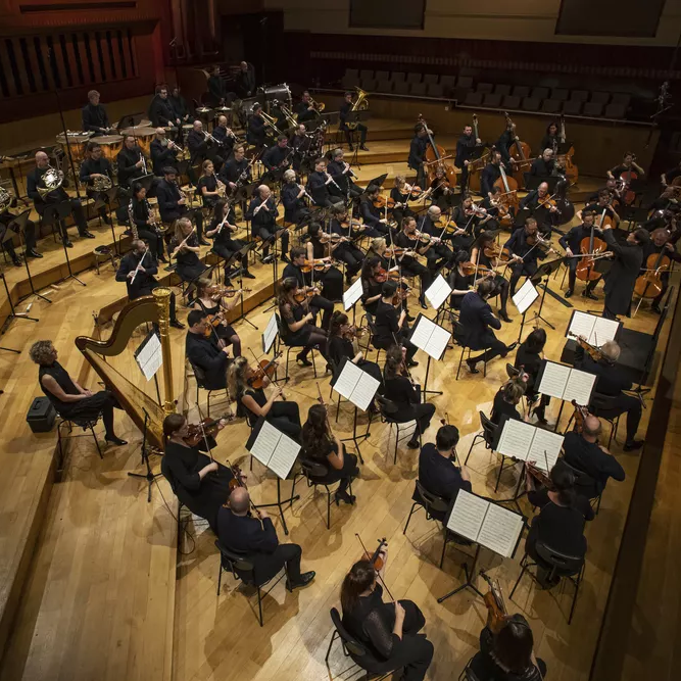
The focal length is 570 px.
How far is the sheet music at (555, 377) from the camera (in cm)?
487.5
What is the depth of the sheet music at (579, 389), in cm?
478.9
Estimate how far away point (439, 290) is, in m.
6.10
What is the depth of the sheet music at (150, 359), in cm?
441.8
